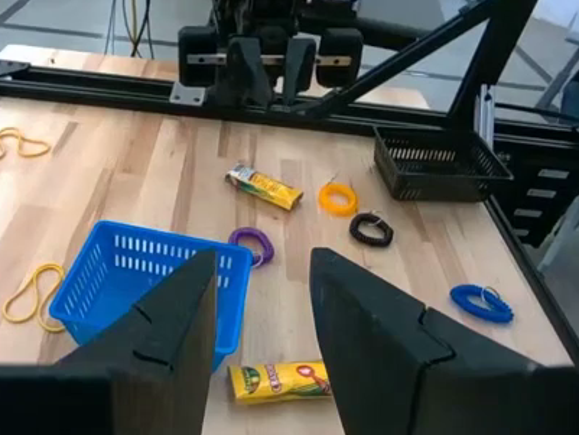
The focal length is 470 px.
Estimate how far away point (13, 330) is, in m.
0.414
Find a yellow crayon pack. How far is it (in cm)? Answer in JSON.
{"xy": [270, 382], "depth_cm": 37.8}
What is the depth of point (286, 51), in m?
0.477
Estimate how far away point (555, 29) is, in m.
3.536
